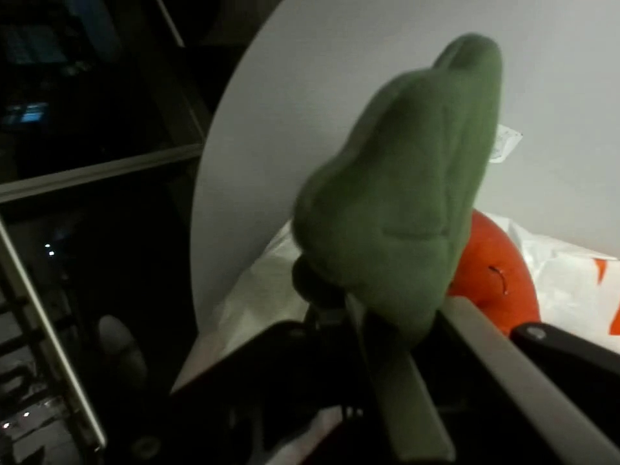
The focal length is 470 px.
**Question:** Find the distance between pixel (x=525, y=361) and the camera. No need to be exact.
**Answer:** approximately 10 cm

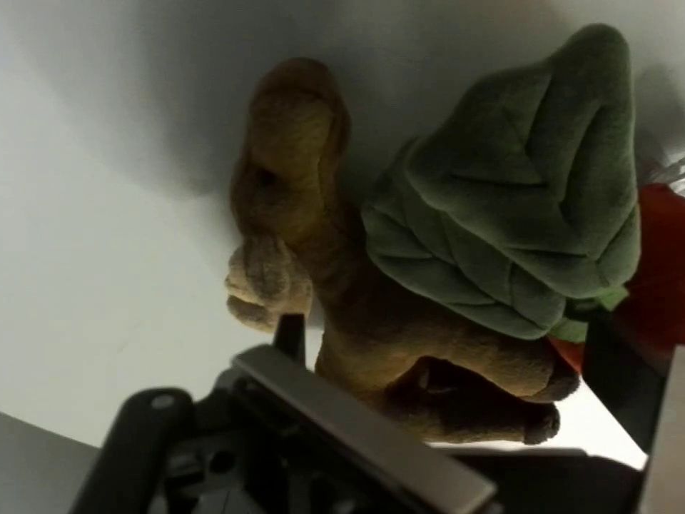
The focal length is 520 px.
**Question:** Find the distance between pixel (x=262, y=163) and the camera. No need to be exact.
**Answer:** approximately 19 cm

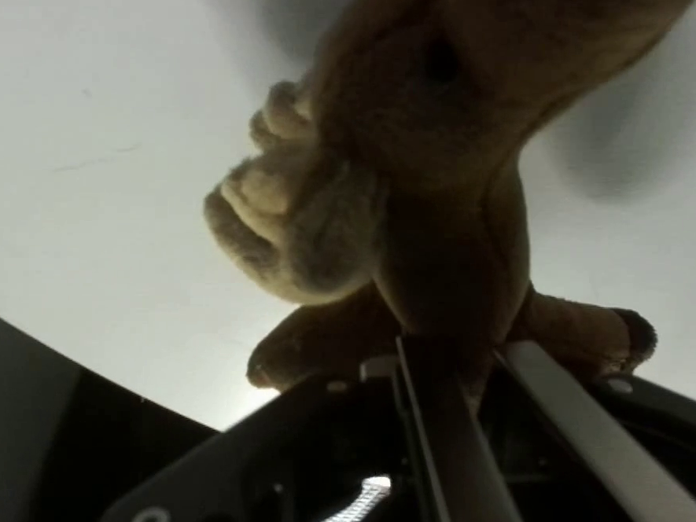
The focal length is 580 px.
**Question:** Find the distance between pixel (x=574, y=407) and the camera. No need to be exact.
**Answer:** approximately 11 cm

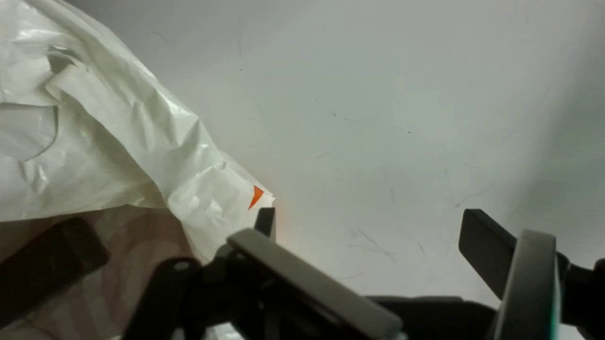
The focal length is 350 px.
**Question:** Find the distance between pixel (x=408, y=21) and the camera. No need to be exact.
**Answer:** approximately 24 cm

